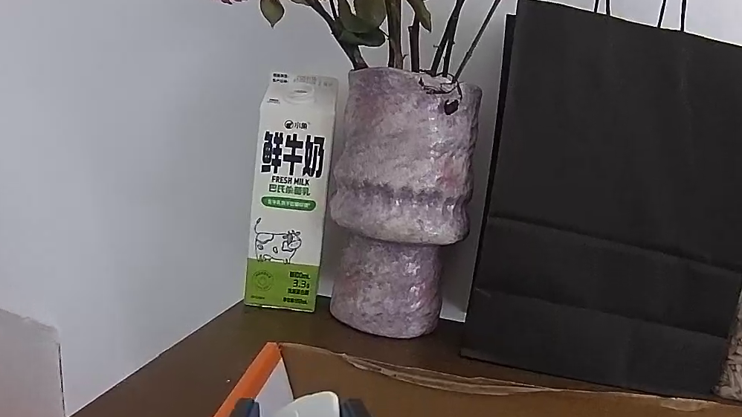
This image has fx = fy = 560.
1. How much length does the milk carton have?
231 millimetres.
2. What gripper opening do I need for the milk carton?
70 millimetres.
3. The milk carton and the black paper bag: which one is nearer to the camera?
The black paper bag.
